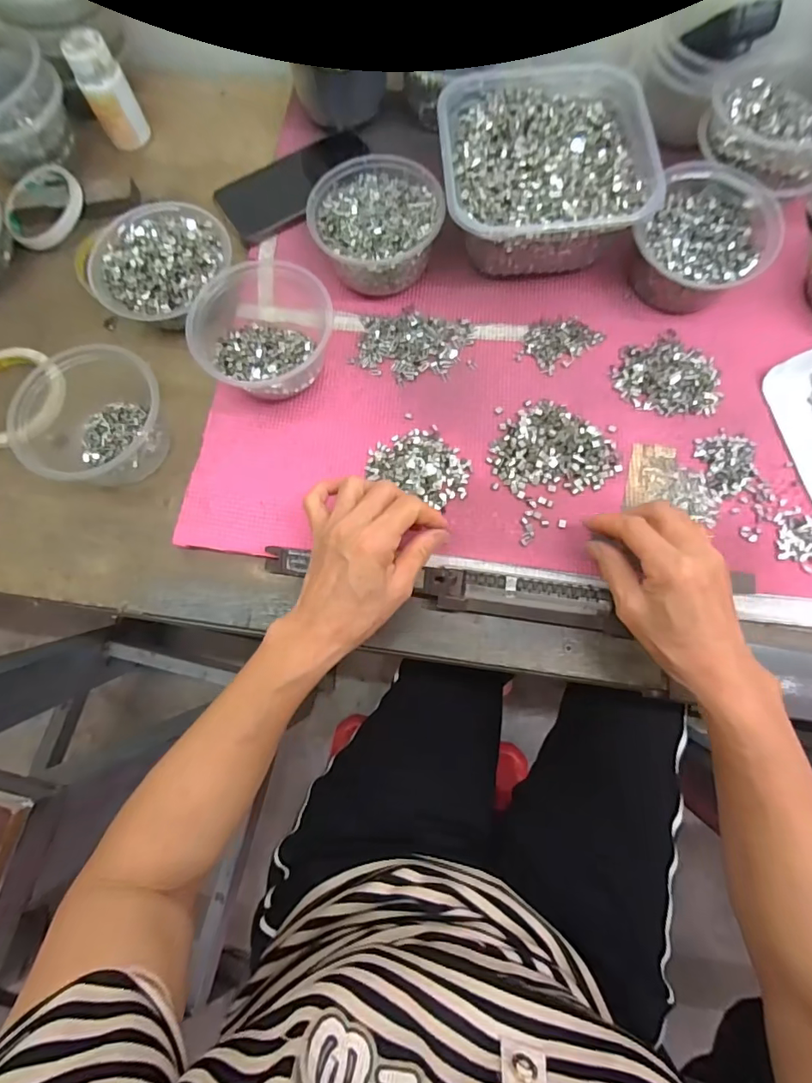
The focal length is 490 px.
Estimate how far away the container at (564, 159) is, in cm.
44.1
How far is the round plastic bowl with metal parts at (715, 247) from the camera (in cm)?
42.3
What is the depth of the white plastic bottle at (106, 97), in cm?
49.2
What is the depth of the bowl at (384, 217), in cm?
44.3
